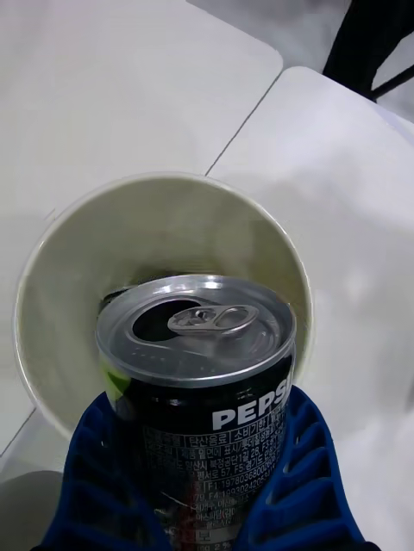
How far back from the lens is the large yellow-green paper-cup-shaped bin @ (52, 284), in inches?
approximately 10 in
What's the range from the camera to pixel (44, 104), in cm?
approximately 54 cm
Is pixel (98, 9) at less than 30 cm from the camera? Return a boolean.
false
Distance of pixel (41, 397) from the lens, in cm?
approximately 21 cm
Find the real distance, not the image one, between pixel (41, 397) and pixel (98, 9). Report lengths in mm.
approximately 681 mm
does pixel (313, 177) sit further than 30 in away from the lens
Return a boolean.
false
